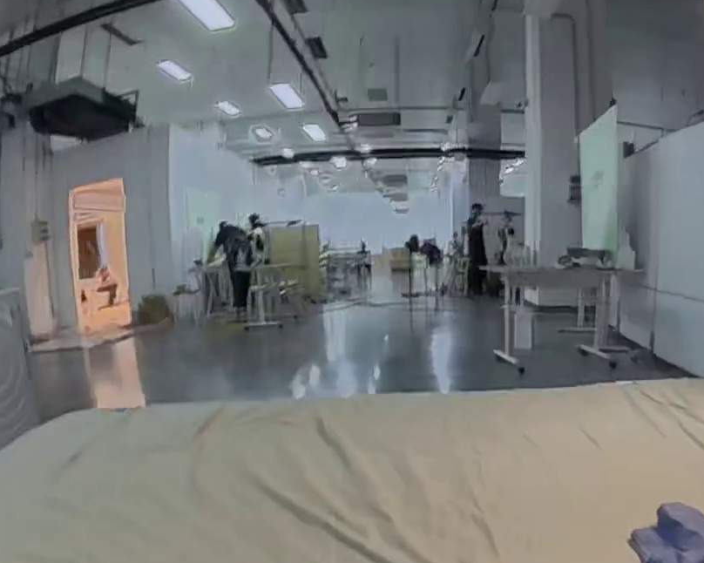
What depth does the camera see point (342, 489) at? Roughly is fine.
71 cm.
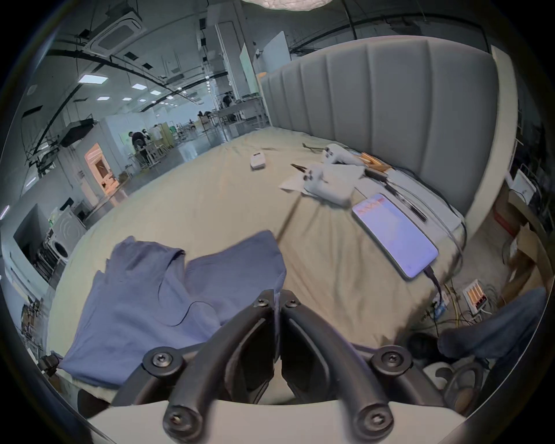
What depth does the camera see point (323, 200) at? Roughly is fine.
33 cm.
